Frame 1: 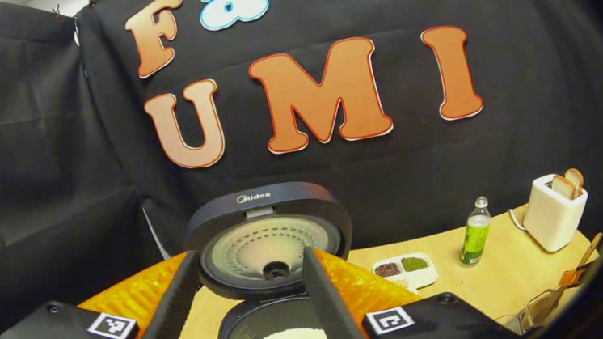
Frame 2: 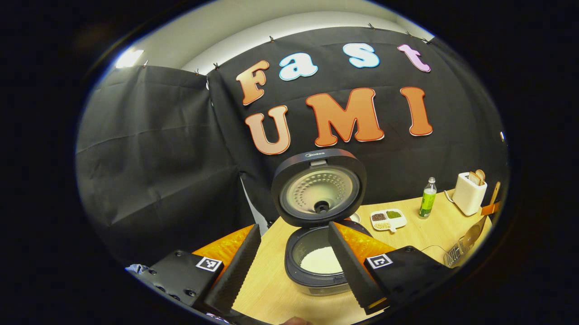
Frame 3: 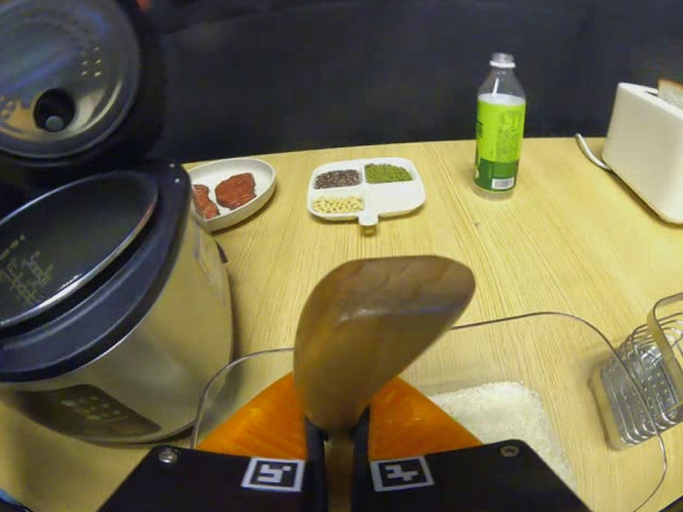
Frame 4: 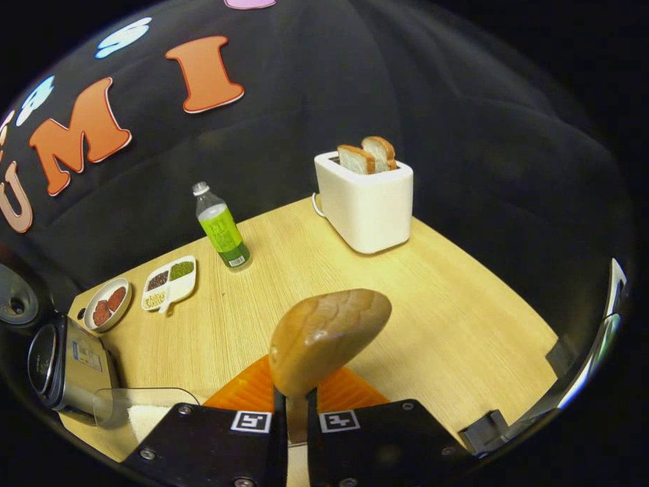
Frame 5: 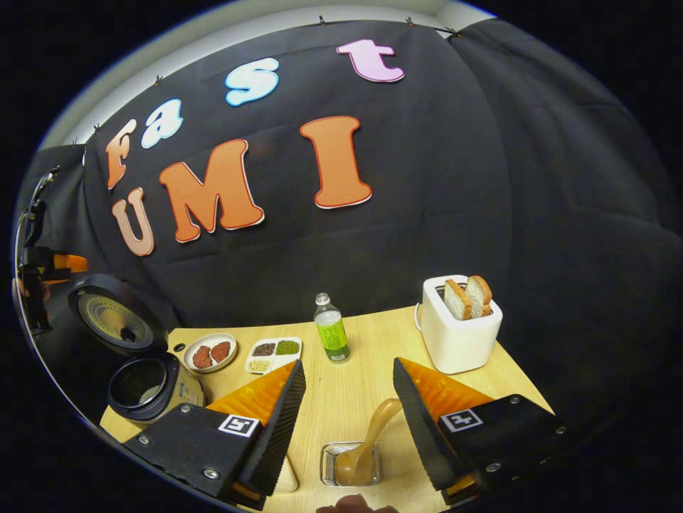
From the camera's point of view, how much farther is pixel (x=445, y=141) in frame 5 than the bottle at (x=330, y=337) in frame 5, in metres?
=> Close to 0.071 m.
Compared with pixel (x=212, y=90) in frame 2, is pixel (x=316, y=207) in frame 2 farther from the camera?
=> No
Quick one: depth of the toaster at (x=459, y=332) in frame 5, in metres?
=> Somewhere near 0.336 m.
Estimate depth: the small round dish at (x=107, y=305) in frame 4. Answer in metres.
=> 0.361 m, roughly.
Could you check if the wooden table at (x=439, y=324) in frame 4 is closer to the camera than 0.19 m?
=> No
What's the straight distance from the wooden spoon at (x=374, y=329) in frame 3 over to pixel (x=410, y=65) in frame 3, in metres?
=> Roughly 0.597 m in a straight line.
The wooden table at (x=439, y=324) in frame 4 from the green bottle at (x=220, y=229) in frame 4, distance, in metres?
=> Close to 0.395 m.
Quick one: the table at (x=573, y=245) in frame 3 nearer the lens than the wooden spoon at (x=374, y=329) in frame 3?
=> No
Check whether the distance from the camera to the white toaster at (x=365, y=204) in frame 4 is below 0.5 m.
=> Yes
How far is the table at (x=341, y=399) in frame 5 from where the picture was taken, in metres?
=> Roughly 0.385 m.
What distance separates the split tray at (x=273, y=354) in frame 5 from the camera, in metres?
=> 0.547 m or so.
